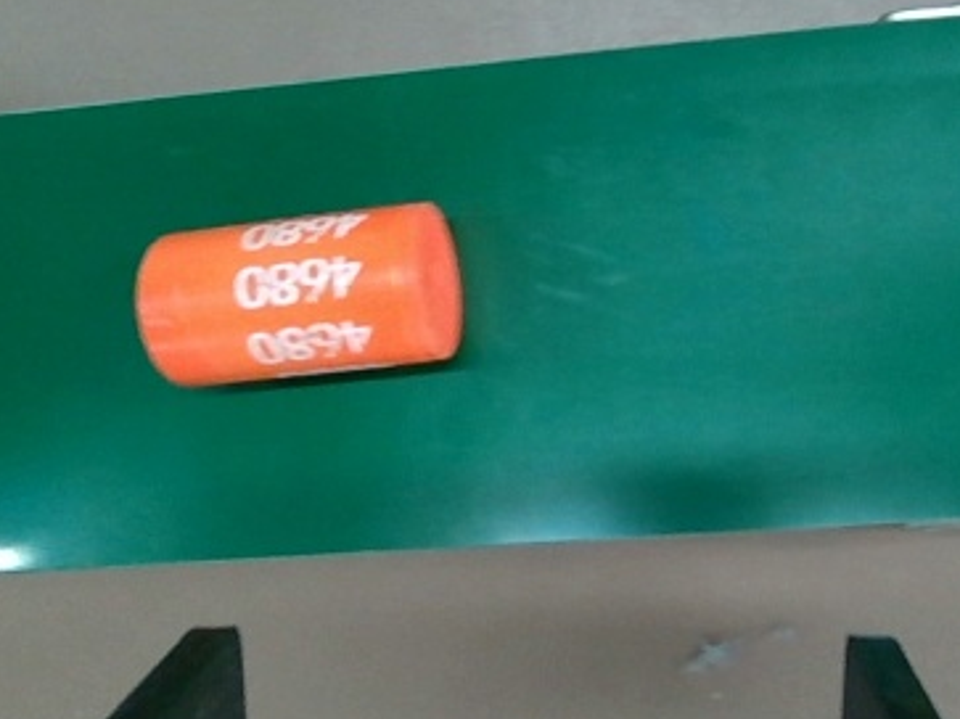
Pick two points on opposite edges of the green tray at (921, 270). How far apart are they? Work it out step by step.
Physical span ≈ 14.5 cm
Edges: (504, 64), (532, 539)
Span in pixels = √((532 − 504)² + (539 − 64)²) = 476 px
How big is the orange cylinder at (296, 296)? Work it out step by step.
Physical span ≈ 9.0 cm
Edges: (139, 315), (459, 278)
Span in pixels = √((459 − 139)² + (315 − 278)²) = 322 px
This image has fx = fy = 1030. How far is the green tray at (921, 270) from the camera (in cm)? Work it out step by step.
Depth = focal length × physical span ÷ span in pixels = 1030 × 14.5 ÷ 476 = 31.4 cm
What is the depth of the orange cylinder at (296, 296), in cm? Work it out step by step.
Depth = focal length × physical span ÷ span in pixels = 1030 × 9.0 ÷ 322 = 28.8 cm
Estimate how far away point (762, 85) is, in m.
0.303
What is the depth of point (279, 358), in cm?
29.1
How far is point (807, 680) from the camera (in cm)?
38.2
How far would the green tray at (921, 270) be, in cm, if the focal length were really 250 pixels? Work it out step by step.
Depth = focal length × physical span ÷ span in pixels = 250 × 14.5 ÷ 476 = 7.6 cm
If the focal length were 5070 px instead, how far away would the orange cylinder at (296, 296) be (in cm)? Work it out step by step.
Depth = focal length × physical span ÷ span in pixels = 5070 × 9.0 ÷ 322 = 141.7 cm
